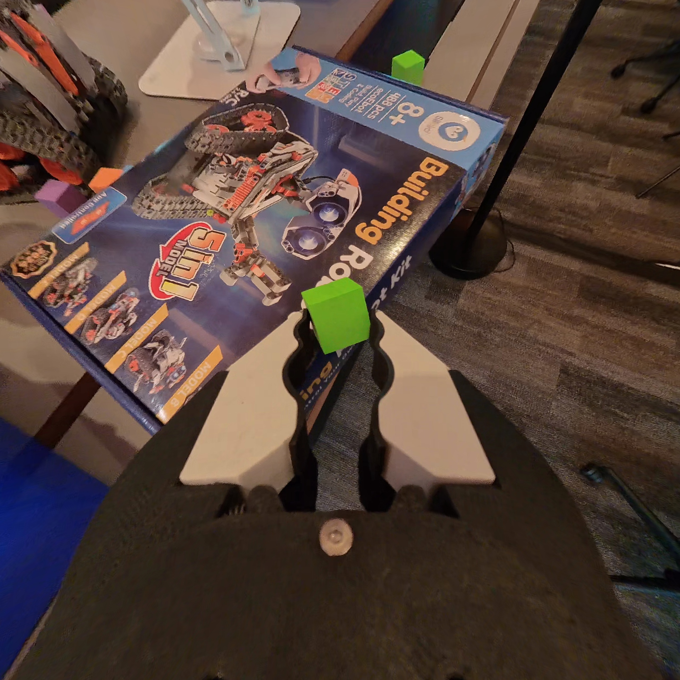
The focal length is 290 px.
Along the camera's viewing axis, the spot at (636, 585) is 0.862 metres out.
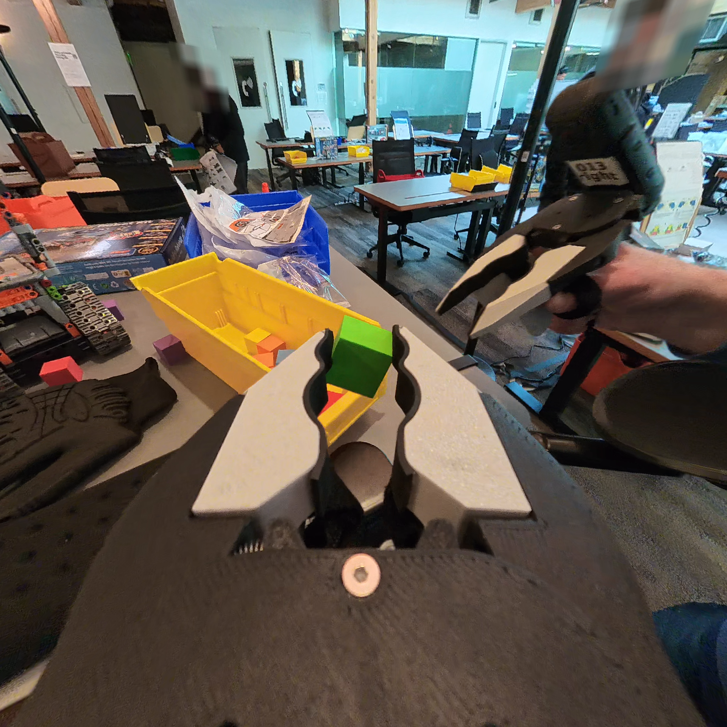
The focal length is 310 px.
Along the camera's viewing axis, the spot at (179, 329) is 0.344 metres out.
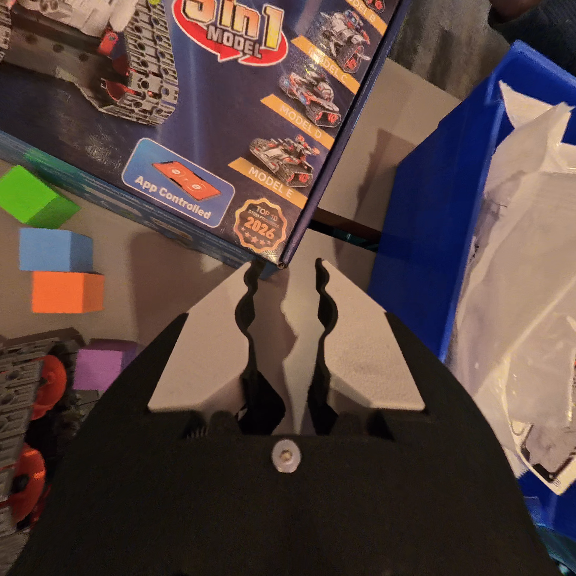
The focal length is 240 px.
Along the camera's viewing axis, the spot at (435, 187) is 0.159 metres out.
